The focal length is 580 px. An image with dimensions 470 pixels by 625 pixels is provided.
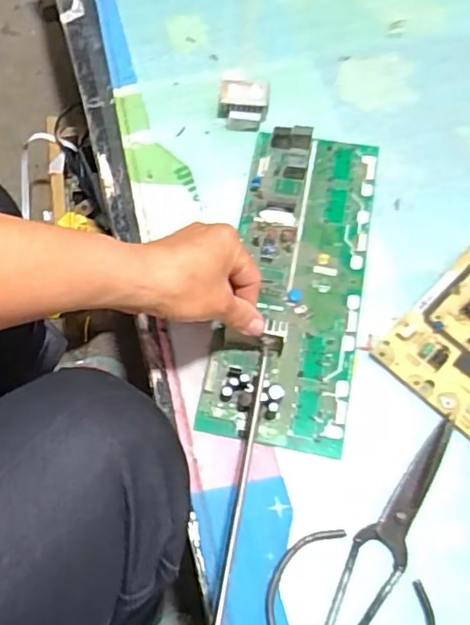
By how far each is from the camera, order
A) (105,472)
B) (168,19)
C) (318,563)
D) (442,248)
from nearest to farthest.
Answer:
(105,472) → (318,563) → (442,248) → (168,19)

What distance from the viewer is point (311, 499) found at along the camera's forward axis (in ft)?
1.373

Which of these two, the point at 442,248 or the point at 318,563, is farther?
the point at 442,248

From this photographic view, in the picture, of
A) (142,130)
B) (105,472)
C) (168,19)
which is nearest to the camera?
(105,472)

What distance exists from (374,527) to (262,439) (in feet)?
0.321

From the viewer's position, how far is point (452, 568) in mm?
409

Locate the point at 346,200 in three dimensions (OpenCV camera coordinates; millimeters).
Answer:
(98, -99, 531)

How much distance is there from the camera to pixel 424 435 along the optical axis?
1.447ft

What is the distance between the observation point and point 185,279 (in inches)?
14.57

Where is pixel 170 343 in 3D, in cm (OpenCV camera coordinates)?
(-5.3, 2.5, 47.2)

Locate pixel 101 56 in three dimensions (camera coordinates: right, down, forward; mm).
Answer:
(-145, -277, 629)

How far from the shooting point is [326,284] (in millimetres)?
494

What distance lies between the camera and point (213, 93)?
0.586 metres

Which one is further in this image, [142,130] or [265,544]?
[142,130]

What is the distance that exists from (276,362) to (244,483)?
98 mm

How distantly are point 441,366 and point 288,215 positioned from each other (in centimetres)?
18.1

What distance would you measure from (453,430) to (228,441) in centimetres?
16.7

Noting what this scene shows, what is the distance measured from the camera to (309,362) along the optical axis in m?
0.465

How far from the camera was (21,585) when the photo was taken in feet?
0.875

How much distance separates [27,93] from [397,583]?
890 mm

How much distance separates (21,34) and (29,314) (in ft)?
2.941

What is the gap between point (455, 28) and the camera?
0.635 meters

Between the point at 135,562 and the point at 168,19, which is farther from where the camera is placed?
the point at 168,19
